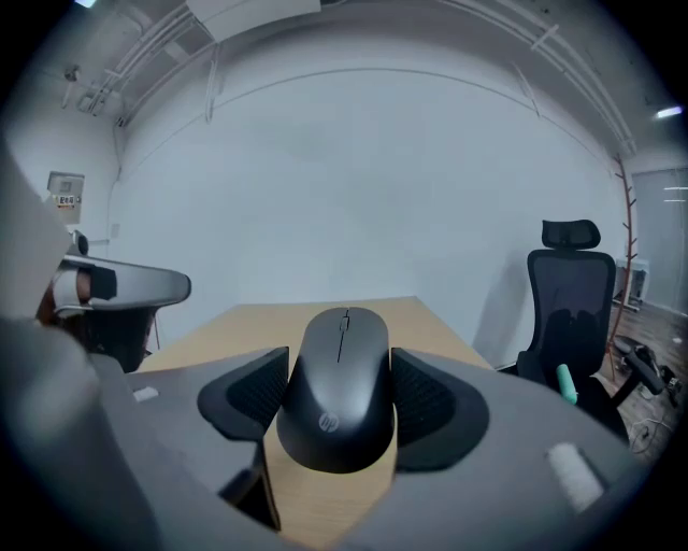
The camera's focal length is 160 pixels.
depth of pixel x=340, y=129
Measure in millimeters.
636 millimeters
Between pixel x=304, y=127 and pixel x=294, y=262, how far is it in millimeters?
684 millimeters
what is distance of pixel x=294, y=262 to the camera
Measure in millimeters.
763 millimeters
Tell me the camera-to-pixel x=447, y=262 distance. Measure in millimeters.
706 millimeters
